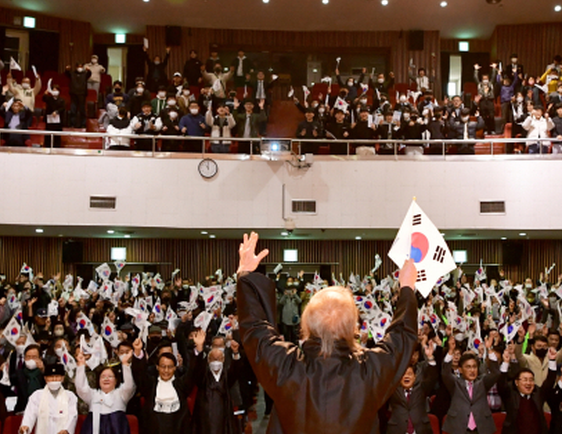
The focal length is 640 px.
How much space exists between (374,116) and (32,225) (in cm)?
703

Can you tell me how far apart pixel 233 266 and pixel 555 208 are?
8.18 m

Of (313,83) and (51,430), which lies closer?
(51,430)

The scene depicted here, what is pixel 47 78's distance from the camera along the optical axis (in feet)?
59.4

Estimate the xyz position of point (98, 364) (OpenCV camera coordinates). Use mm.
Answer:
(-1829, 1491, 6521)

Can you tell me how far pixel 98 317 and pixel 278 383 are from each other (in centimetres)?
847

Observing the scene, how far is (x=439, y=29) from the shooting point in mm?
18834

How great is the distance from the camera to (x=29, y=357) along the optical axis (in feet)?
23.5

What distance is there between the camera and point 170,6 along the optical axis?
59.1 feet

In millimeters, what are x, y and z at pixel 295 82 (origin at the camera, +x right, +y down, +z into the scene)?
(450, -3985, 19159)

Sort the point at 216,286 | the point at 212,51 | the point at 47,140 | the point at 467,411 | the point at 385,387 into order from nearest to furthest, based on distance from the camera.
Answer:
1. the point at 385,387
2. the point at 467,411
3. the point at 216,286
4. the point at 47,140
5. the point at 212,51

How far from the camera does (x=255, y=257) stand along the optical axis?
2.38m

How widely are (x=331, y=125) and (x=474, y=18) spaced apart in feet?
25.1

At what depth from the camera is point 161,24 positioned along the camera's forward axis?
19235mm

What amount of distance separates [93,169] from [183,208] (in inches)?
69.7

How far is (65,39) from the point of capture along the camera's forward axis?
62.3 feet

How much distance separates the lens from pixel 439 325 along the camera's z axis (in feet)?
32.3

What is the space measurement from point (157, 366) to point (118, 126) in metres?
7.58

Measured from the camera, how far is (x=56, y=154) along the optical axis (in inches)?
476

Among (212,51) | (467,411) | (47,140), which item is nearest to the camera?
(467,411)

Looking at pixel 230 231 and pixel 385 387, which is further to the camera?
pixel 230 231

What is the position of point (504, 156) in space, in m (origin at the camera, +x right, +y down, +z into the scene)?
(4.30, -1.16, 12.10)

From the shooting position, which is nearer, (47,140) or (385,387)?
(385,387)
